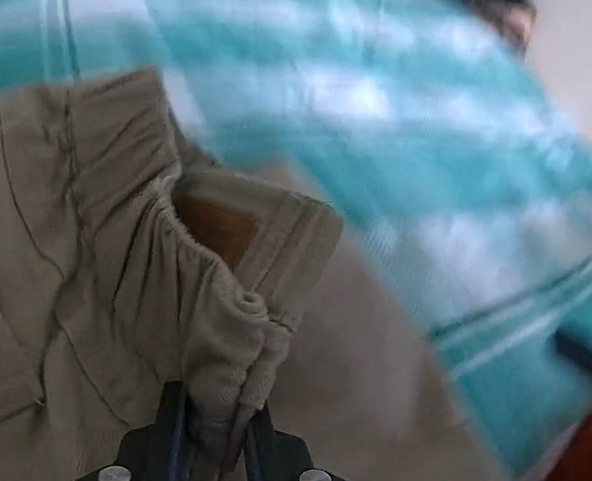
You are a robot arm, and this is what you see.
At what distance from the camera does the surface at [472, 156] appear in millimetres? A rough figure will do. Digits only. 374
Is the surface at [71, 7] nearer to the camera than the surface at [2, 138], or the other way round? surface at [2, 138]
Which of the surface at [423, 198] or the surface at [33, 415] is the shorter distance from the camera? surface at [33, 415]
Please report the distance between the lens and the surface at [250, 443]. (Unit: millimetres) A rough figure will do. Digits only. 86
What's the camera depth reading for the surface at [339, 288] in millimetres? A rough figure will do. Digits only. 196
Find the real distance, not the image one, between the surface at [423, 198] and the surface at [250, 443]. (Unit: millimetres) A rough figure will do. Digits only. 256
